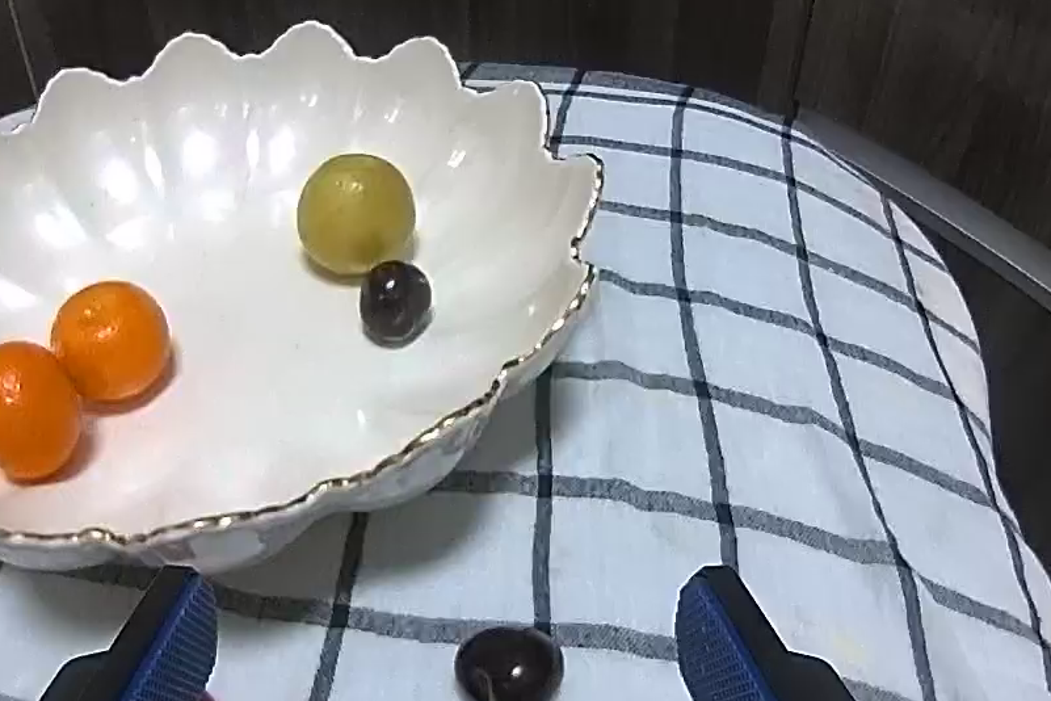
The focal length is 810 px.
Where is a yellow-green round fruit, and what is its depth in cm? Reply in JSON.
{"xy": [357, 201], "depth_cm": 29.9}
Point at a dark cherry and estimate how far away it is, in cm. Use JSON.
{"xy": [511, 668], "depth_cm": 19.1}
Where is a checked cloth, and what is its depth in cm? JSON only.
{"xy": [765, 395], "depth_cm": 27.6}
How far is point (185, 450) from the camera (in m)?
0.262
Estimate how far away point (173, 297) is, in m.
0.318
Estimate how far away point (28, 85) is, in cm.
55.4
